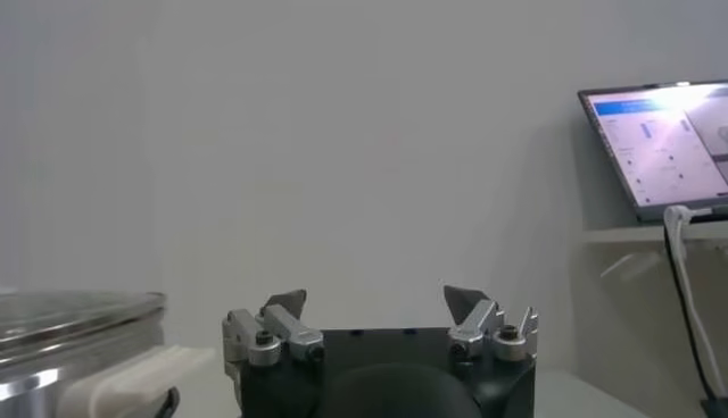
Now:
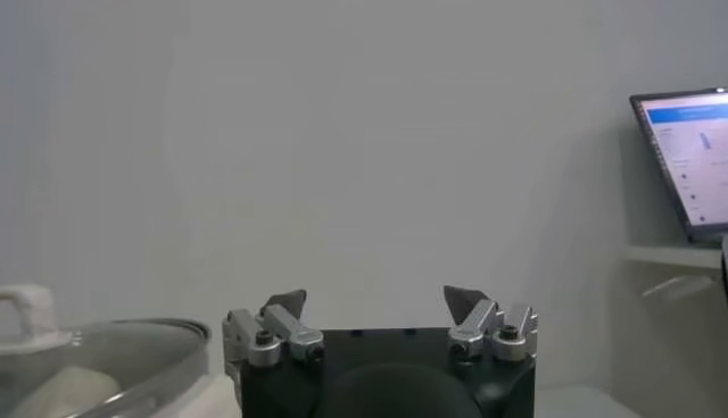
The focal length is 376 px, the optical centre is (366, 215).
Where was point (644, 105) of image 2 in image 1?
[590, 99]
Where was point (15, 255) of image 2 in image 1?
out of view
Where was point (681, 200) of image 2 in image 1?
[629, 184]
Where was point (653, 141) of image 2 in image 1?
[600, 131]
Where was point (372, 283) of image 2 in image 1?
[339, 276]
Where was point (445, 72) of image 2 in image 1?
[405, 68]
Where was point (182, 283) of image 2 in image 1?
[141, 283]
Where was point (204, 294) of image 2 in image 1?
[165, 294]
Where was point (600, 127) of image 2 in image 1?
[552, 120]
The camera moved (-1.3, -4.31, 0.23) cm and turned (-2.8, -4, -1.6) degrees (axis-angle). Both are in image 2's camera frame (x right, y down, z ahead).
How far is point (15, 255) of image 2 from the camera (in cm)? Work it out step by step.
Same point in image 1: out of view, so can't triangulate
Estimated depth: about 60.2 cm
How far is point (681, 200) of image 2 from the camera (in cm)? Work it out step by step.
Same point in image 1: (629, 184)
Lens distortion: small
Corrected for the turn = (629, 184) rotated by (2.8, 4, 1.6) degrees = (673, 171)
Shift in y = 171 - 200 = -29 px
Pixels from centre = 171 - 215 = -44 px
Depth = (focal length * move down - pixels from centre * move ahead) / shift = (376 * (-4.31) - (-44) * 0.23) / (-29) = (-1620.56 - (-10.12)) / (-29) = -1610.44 / (-29) = 55.5 cm
